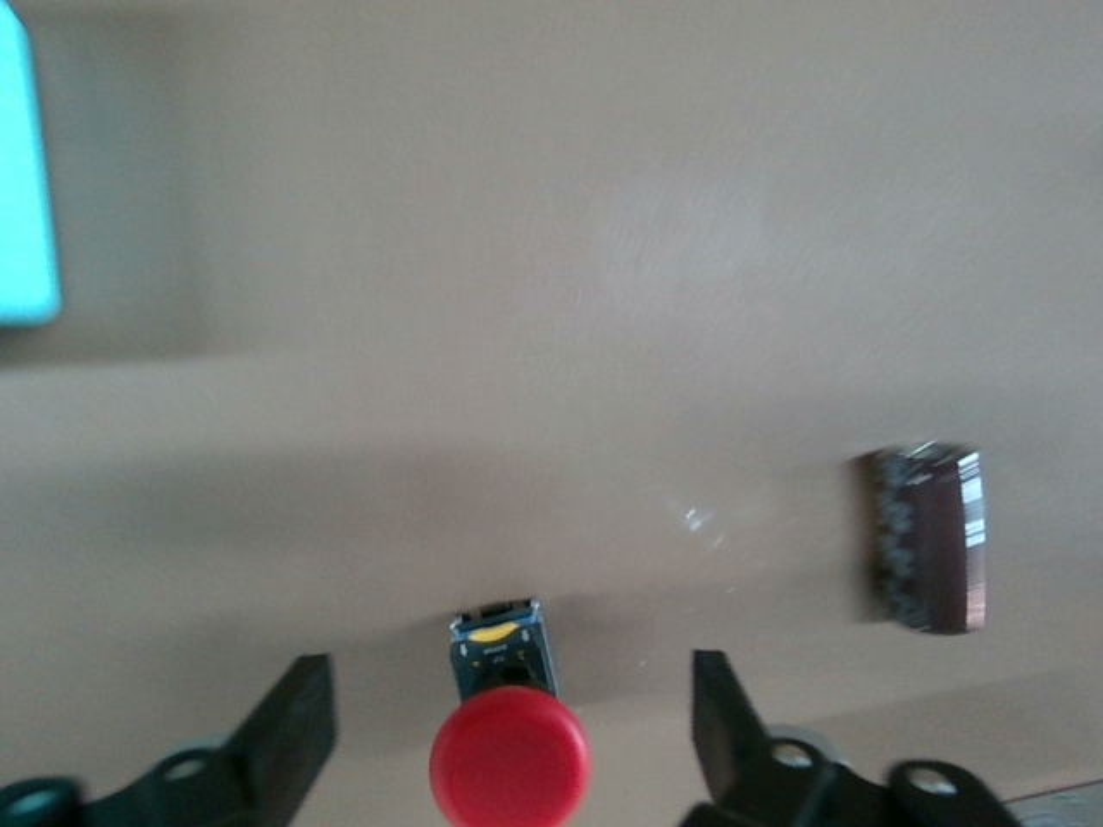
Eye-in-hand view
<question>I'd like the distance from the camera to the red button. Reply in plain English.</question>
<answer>I'd estimate 15.5 cm.</answer>
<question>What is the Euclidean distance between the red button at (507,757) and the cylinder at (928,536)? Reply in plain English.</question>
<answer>approx 15.8 cm</answer>
